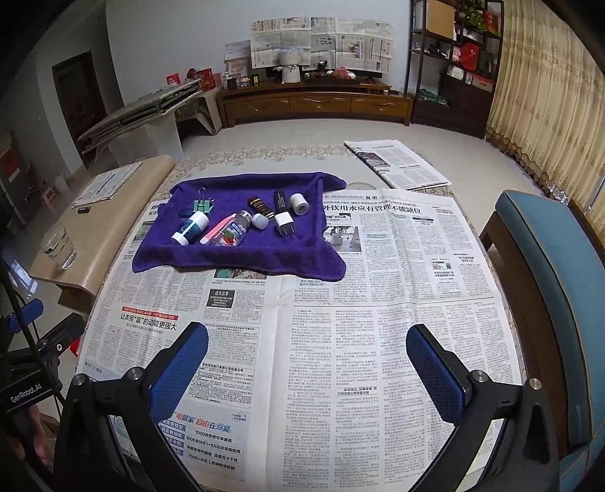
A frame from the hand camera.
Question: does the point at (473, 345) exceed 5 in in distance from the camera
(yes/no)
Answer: Yes.

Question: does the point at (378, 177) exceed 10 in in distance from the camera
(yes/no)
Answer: Yes.

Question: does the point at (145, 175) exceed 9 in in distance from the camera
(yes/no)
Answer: Yes.

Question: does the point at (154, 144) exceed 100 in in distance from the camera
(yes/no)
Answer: No.

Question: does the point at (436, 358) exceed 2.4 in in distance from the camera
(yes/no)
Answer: Yes.

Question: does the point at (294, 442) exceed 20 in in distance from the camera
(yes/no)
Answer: No.

